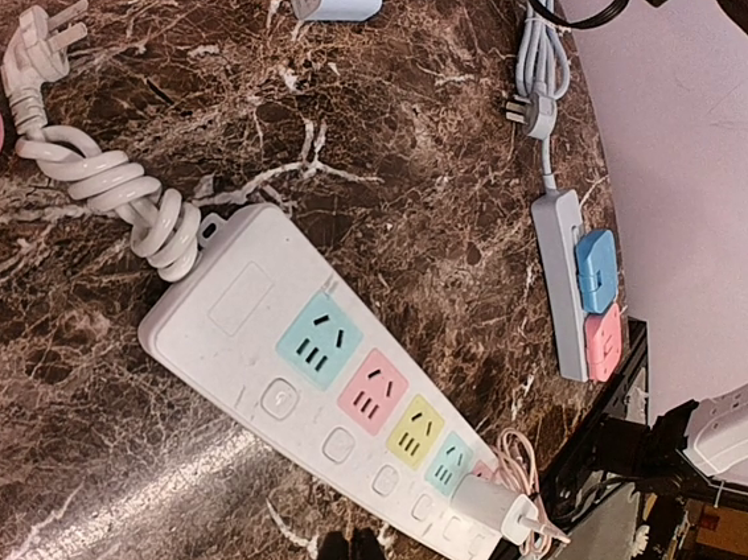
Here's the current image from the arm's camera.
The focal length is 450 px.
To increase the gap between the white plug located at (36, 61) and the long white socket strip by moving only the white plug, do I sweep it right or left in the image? left
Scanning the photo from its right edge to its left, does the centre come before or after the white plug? before
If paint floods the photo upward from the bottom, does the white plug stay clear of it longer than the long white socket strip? yes
